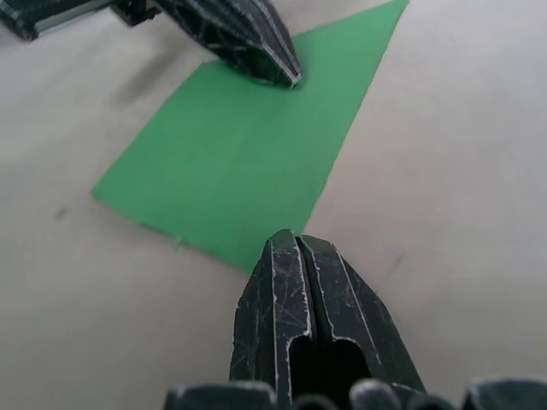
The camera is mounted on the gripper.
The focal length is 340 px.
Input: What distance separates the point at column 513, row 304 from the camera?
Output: 82 mm
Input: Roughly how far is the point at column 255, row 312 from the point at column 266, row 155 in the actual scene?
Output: 67 mm
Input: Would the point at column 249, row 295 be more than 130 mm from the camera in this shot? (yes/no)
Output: No
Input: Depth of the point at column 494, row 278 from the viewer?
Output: 86 mm
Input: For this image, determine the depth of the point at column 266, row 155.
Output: 120 mm
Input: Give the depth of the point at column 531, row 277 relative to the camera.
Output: 85 mm
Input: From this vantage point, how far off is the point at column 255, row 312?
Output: 65 mm
